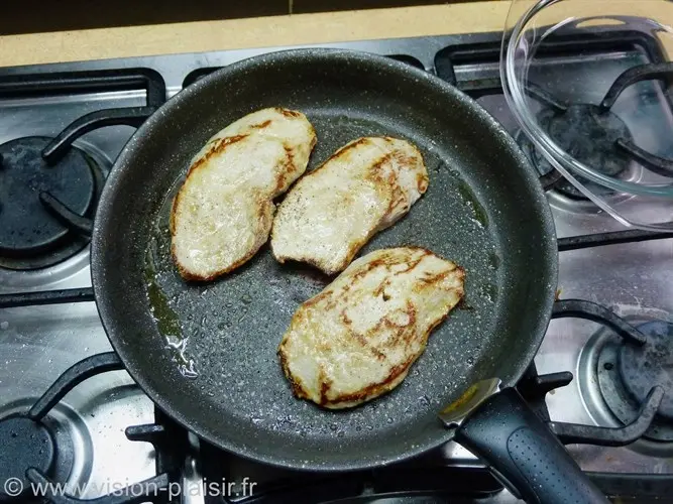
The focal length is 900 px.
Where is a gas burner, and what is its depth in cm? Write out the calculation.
Pixel: (582, 144)
Opposite edges: (520, 131), (633, 163)
Apparent span = sqrt((633 - 520)**2 + (163 - 131)**2) = 117 px
Physical span ~ 8.0 cm
Depth = focal length * physical span / apparent span = 900 * 8.0 / 117 = 61.5 cm
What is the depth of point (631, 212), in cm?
58.4
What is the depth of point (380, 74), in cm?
62.1
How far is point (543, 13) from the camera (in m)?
0.650
